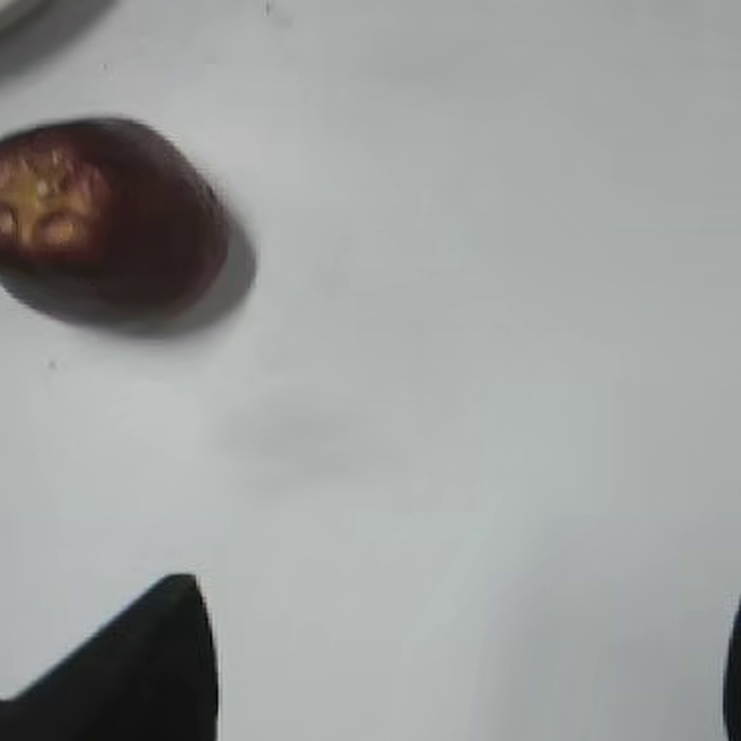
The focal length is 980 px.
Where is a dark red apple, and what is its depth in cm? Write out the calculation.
Position in the image: (95, 219)
Opposite edges: (68, 301), (132, 121)
Size in the image = √((132 - 68)² + (301 - 121)²) = 191 px
True size ≈ 5.7 cm
Distance = focal length · true size / size in the image = 980 · 5.7 / 191 = 29.2 cm
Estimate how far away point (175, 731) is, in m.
0.105
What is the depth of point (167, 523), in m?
0.349
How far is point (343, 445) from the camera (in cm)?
35.5
